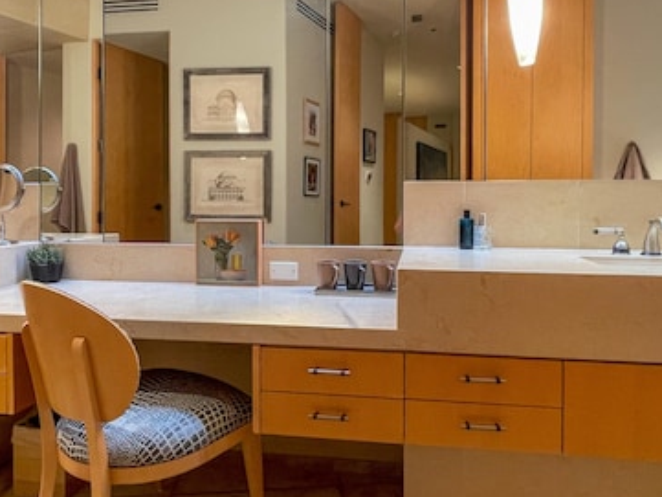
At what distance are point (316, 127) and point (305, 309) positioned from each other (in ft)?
2.37

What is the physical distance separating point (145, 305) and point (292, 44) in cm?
106

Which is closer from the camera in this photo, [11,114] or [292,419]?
[292,419]

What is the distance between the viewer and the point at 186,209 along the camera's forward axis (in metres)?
2.10

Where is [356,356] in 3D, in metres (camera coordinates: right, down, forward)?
(0.06, 0.27, 1.41)

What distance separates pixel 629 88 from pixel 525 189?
47 centimetres

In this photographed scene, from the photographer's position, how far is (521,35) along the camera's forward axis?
1.94 m

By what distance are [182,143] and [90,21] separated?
2.08 feet

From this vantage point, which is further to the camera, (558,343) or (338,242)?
(338,242)

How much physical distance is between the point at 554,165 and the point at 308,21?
3.32 ft

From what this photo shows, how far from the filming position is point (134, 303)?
5.60ft

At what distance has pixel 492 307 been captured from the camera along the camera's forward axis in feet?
4.42

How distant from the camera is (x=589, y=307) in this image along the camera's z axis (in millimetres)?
1312

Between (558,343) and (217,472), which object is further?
(217,472)

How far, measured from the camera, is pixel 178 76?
2.08 m

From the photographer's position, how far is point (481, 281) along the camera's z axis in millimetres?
1344

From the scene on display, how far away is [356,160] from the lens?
201cm

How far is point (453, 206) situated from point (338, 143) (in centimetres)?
47

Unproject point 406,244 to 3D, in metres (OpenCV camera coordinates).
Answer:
(0.27, -0.02, 2.01)

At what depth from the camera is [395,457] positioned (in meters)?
2.11

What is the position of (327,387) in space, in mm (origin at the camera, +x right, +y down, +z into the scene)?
(-11, 346, 1422)
